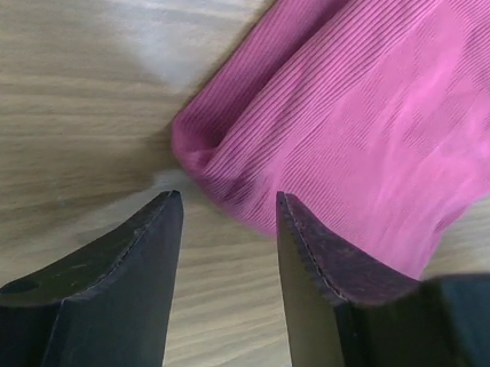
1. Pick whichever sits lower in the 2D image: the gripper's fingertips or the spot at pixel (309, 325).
The spot at pixel (309, 325).
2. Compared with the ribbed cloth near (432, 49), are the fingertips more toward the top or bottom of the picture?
Bottom.
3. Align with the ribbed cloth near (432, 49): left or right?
Right.
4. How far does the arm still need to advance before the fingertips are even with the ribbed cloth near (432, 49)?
3 inches.
